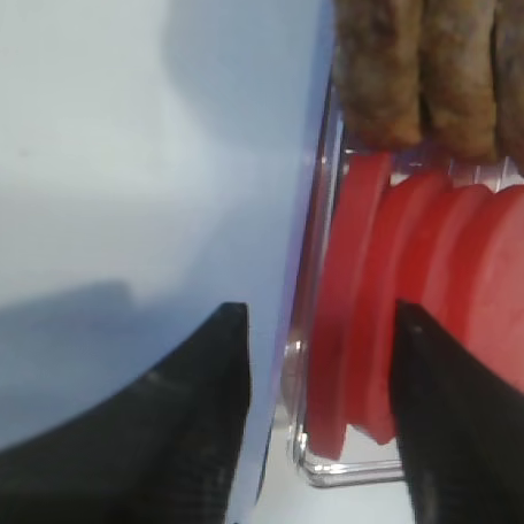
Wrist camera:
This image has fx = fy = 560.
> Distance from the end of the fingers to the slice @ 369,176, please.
2 in
